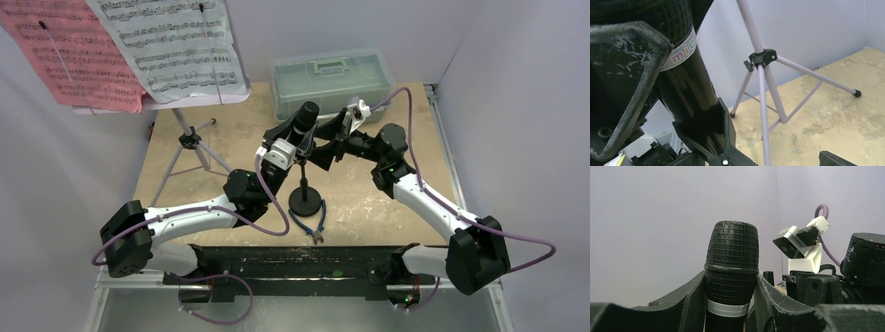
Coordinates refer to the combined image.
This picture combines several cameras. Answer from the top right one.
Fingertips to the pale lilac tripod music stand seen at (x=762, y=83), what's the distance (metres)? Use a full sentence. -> From the end effector fingertips to the pale lilac tripod music stand seen at (x=762, y=83) it is 0.298 metres.
